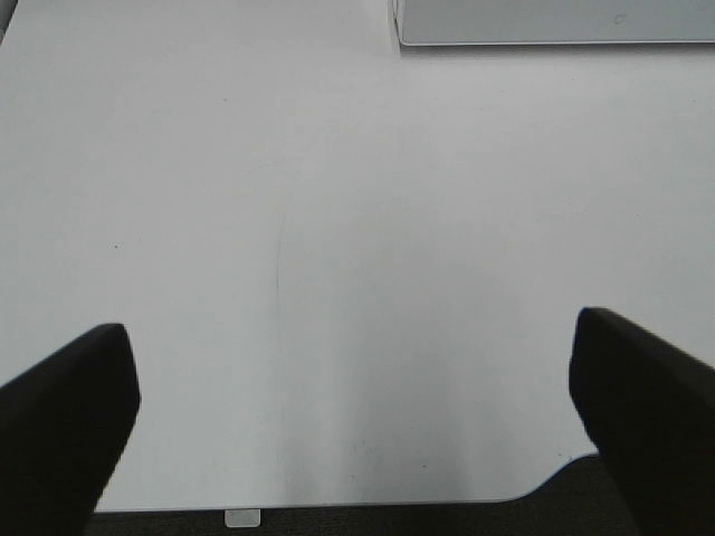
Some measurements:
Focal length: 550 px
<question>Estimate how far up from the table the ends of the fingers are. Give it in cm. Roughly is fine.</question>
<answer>22 cm</answer>
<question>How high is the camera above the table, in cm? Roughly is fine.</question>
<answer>34 cm</answer>
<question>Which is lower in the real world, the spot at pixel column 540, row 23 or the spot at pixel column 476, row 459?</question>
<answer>The spot at pixel column 476, row 459</answer>
